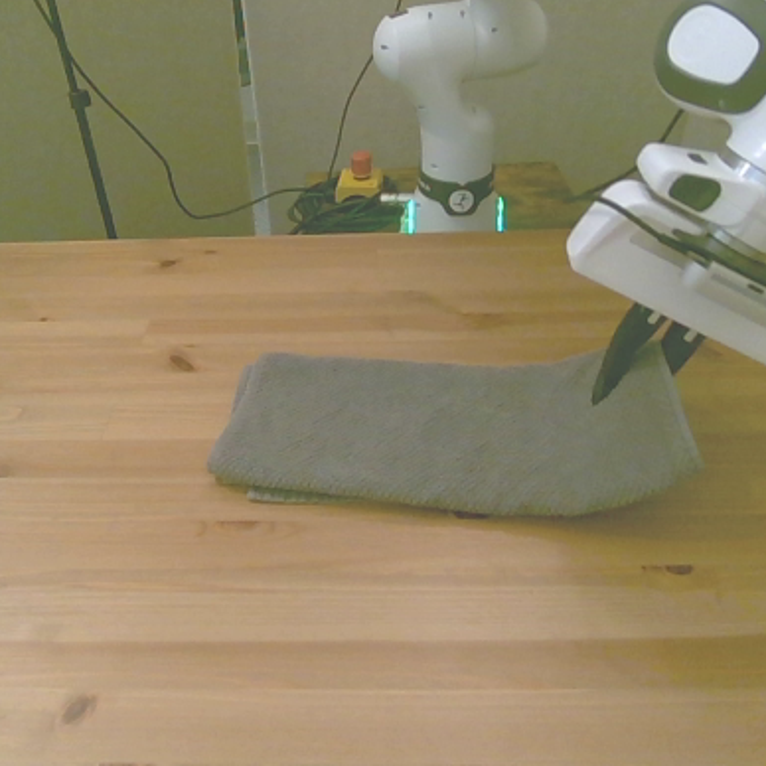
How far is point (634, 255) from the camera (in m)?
0.57
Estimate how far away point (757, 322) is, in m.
0.58
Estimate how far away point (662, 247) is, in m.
0.56
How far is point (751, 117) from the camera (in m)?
0.53
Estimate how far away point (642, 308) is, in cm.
59.3
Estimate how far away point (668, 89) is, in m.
0.57
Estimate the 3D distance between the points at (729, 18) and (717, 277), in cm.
18.0
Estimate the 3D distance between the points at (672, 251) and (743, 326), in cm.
8.2
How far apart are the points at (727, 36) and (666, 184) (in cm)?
10.8
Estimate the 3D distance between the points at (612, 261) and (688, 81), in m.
0.14
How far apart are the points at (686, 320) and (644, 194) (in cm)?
11.0
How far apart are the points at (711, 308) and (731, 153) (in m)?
0.12
